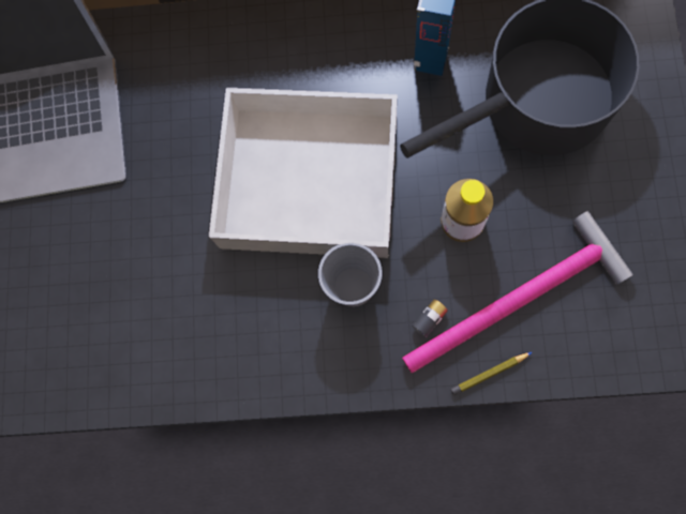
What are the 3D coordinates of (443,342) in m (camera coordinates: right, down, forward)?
(0.141, 0.120, 1.053)

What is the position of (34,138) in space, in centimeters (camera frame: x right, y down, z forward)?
(-48.5, -18.6, 117.8)

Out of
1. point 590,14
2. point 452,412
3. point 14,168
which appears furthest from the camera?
point 452,412

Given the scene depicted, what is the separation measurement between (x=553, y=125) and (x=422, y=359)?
1.209 feet

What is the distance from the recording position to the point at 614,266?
1.063 m

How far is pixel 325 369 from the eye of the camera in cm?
108.0

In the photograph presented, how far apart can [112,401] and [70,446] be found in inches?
38.12

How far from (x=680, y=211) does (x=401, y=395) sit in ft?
1.611

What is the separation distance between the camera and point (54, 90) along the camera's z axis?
3.923 ft

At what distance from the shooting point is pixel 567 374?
1.058 m

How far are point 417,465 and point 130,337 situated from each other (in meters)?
0.999

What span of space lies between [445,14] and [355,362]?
0.498 m

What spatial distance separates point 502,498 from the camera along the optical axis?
72.59 inches

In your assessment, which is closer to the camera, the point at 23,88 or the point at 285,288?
the point at 285,288

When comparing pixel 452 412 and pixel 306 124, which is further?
pixel 452 412

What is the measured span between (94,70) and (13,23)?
0.451ft

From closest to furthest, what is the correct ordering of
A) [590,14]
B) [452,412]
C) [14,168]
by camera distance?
[590,14]
[14,168]
[452,412]

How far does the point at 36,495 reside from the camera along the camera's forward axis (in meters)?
1.915

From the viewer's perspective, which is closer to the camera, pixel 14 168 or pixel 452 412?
pixel 14 168

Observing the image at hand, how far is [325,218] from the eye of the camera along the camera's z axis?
112.9cm

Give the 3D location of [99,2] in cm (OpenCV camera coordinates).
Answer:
(-43.6, -45.5, 133.9)

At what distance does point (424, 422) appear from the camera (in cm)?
189.7

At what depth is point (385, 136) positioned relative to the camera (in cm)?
115.4
